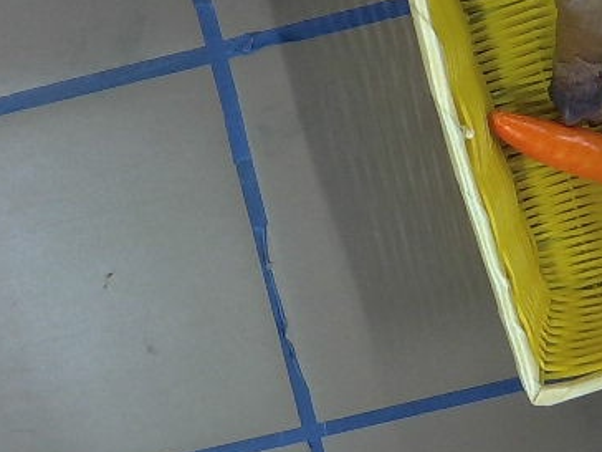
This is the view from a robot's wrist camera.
**Question:** Determine whether the surface at <181, 197> is positioned at a distance of less than 740 mm from the camera. Return JSON.
**Answer:** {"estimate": true}

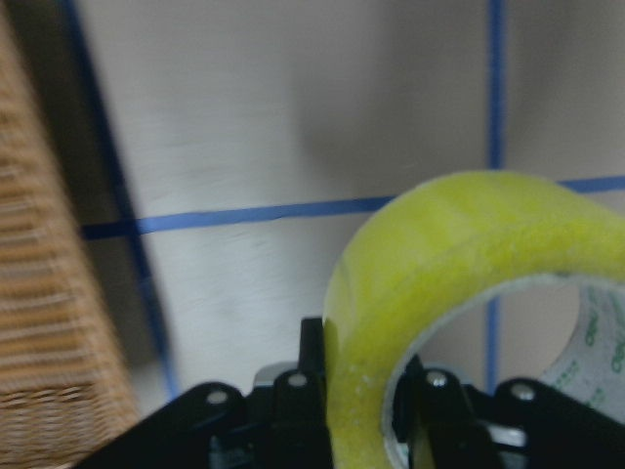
**Question:** Determine whether the surface at <19, 434> is positioned at a distance of less than 600 mm from the camera. Return JSON.
**Answer:** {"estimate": true}

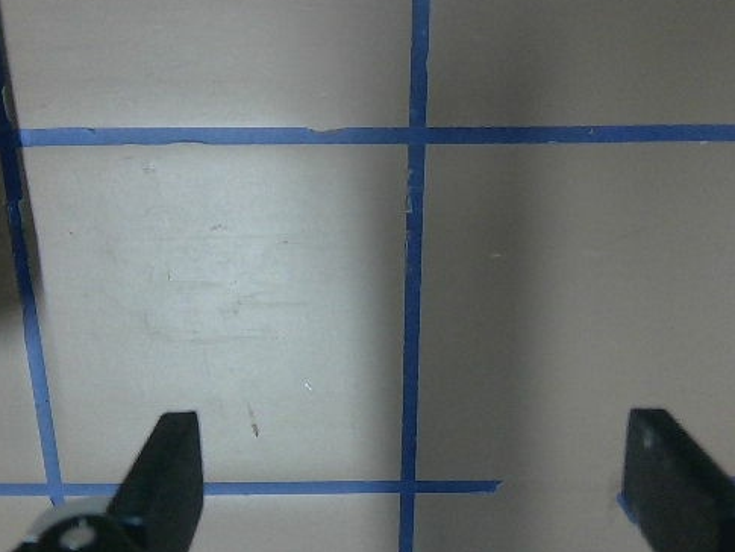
**Question:** Determine whether the surface at <558, 76> is positioned at a distance of less than 300 mm from the camera. Return JSON.
**Answer:** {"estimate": false}

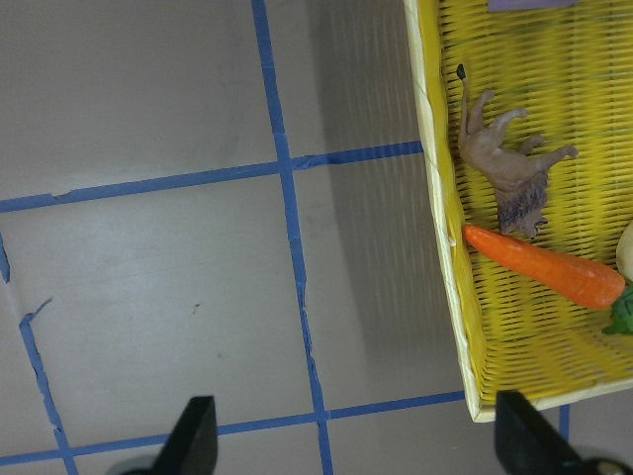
**Question:** Determine whether the surface at <301, 172> is positioned at a distance of less than 900 mm from the camera. Return JSON.
**Answer:** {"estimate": true}

